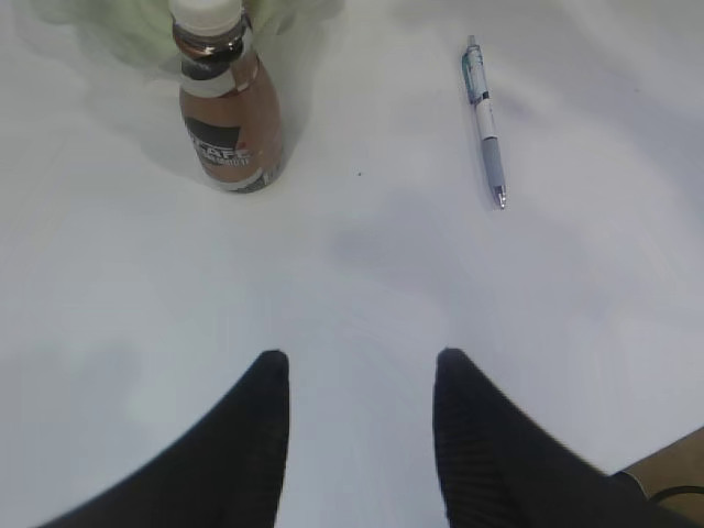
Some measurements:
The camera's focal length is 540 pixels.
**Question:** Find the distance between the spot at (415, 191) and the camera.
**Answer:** About 39.3 centimeters

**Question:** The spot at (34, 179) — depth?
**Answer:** About 37.4 centimeters

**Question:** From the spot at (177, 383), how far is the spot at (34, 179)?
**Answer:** About 17.4 centimeters

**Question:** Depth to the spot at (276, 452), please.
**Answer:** About 10.4 centimeters

